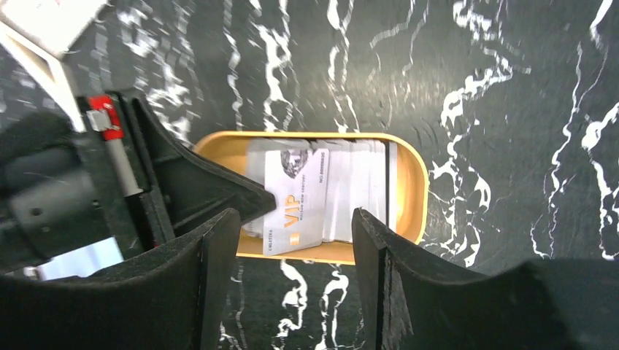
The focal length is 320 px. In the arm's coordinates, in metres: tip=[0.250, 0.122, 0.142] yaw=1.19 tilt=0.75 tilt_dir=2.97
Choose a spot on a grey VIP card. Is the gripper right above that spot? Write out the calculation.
Grey VIP card: pixel (296, 197)
Where the gripper would land: (325, 179)
Offset right in the image: about -0.023 m
Offset up in the image: about -0.013 m
Image right, in the arm's axes = (cos(yaw), sin(yaw)) = (cos(1.19), sin(1.19)) = (0.372, 0.928)
Image up, in the arm's axes = (-sin(yaw), cos(yaw)) = (-0.928, 0.372)
Move = offset right * image right + offset up * image up = -0.023 * (0.372, 0.928) + (-0.013) * (-0.928, 0.372) = (0.004, -0.026) m
Target = tip + move = (0.250, 0.122) + (0.004, -0.026) = (0.254, 0.096) m
Distance to move = sqrt(0.004^2 + (-0.026)^2) = 0.026 m
Lined up (within 0.02 m)? 0.026 >= 0.02, so no
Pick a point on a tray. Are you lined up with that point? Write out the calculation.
Tray: pixel (415, 182)
Where the gripper would land: (325, 179)
Offset right in the image: about 0.073 m
Offset up in the image: about -0.002 m
Image right, in the arm's axes = (cos(yaw), sin(yaw)) = (cos(1.19), sin(1.19)) = (0.372, 0.928)
Image up, in the arm's axes = (-sin(yaw), cos(yaw)) = (-0.928, 0.372)
Move = offset right * image right + offset up * image up = 0.073 * (0.372, 0.928) + (-0.002) * (-0.928, 0.372) = (0.029, 0.067) m
Target = tip + move = (0.250, 0.122) + (0.029, 0.067) = (0.279, 0.189) m
Distance to move = sqrt(0.029^2 + 0.067^2) = 0.073 m
Lined up (within 0.02 m)? 0.073 >= 0.02, so no
